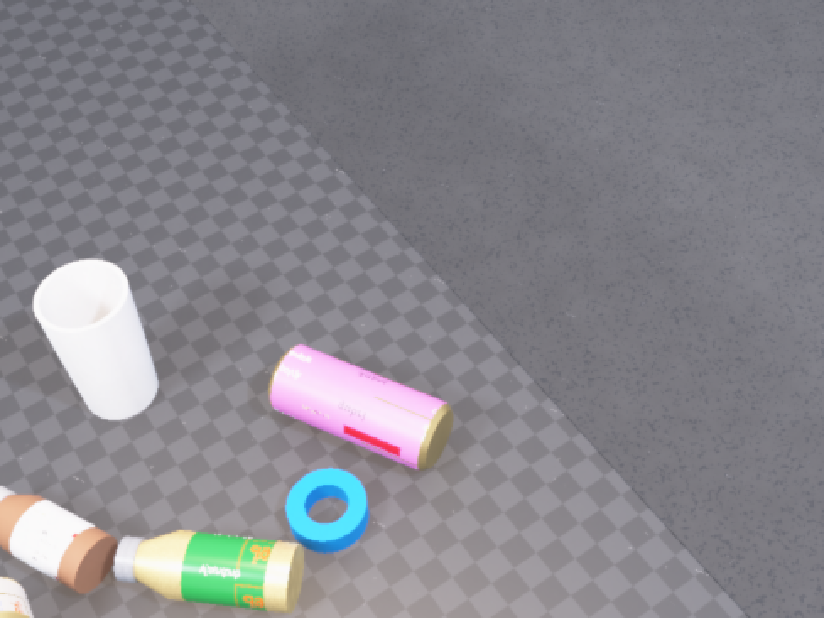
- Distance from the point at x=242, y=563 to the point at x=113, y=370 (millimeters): 183 mm
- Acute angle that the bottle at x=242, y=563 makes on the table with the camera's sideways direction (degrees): 9 deg
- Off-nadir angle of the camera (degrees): 38 deg
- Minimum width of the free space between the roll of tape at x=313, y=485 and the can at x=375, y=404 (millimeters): 24 mm
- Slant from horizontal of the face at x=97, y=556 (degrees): 89 deg
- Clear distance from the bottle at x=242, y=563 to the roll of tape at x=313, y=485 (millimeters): 9 mm
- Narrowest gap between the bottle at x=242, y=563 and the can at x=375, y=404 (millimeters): 89 mm
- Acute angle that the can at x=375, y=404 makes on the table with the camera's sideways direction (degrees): 28 deg
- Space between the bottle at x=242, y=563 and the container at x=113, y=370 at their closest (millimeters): 117 mm
